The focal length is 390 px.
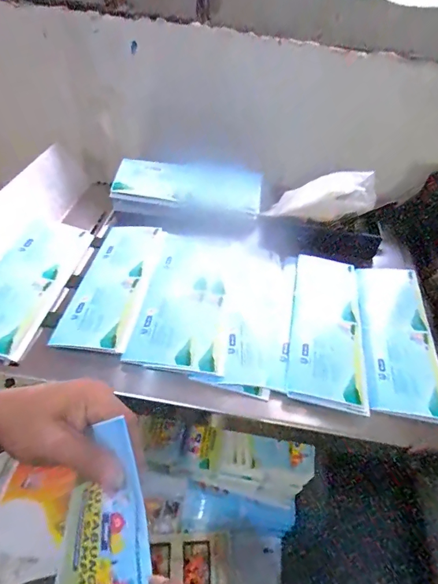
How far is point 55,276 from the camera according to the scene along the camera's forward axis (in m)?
0.674

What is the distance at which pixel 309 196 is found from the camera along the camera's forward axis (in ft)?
2.533

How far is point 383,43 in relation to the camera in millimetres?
854

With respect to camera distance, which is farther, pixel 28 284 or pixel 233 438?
pixel 233 438

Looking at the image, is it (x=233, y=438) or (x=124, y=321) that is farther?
(x=233, y=438)

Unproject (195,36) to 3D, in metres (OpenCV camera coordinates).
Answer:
(-0.054, -0.585, 0.900)

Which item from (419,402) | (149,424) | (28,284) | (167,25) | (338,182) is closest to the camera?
(419,402)

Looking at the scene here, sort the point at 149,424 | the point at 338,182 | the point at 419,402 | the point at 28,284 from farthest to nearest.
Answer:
the point at 149,424, the point at 338,182, the point at 28,284, the point at 419,402

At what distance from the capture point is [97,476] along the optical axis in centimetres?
28.0

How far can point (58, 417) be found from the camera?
0.956ft

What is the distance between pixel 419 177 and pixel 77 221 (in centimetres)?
83.9

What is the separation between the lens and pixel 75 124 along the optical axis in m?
1.073

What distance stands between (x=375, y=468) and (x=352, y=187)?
2.100 ft

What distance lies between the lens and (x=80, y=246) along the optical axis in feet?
2.456

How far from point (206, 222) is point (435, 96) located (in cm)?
59.6

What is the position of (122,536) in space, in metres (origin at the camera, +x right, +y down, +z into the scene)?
(-0.067, 0.168, 0.270)

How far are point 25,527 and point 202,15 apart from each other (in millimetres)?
1474

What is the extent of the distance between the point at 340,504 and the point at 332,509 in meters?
0.033

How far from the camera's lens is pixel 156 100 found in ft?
3.424

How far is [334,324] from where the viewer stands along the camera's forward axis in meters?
0.647

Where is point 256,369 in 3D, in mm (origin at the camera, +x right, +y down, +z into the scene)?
(54, 113, 573)

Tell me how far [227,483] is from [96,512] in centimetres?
86.9

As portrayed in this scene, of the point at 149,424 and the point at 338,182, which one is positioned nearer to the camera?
the point at 338,182
